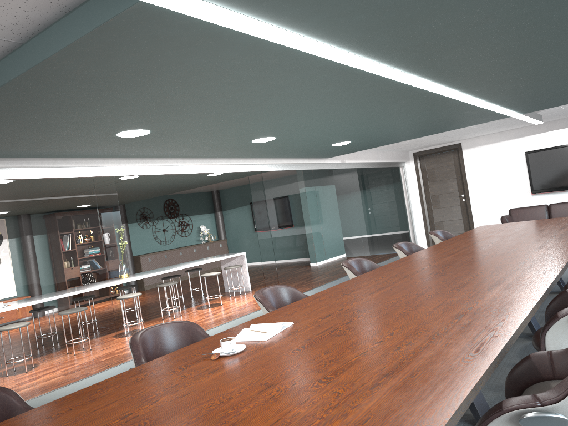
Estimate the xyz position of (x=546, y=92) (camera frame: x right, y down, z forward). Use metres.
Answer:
(2.55, -1.17, 4.78)

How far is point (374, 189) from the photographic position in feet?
30.6

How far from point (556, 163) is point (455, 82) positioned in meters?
6.41

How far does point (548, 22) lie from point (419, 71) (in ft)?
2.61

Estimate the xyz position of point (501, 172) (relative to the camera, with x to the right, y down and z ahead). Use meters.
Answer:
(4.26, -0.80, 9.63)

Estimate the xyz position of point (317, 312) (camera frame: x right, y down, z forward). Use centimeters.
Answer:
(18, 53, 262)

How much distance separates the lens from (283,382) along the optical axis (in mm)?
1610

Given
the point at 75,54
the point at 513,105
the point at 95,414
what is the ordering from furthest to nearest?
the point at 513,105 → the point at 75,54 → the point at 95,414

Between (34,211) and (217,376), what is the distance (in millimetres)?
3083

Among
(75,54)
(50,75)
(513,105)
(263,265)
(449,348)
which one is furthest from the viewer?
(263,265)

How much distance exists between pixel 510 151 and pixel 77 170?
8.05 metres

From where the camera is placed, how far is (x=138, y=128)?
3.59 metres

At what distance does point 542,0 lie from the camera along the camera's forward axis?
2.24m

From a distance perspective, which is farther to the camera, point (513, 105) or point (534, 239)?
point (513, 105)

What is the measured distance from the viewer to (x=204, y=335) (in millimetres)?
2642

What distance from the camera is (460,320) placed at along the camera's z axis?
6.63ft

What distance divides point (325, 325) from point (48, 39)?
1.72m

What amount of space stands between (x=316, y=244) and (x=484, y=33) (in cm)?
517

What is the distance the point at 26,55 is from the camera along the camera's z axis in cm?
212

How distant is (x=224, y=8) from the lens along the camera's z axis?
1.81 meters

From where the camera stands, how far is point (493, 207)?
9783 mm

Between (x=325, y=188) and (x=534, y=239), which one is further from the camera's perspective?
(x=325, y=188)

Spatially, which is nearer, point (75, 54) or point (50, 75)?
point (75, 54)
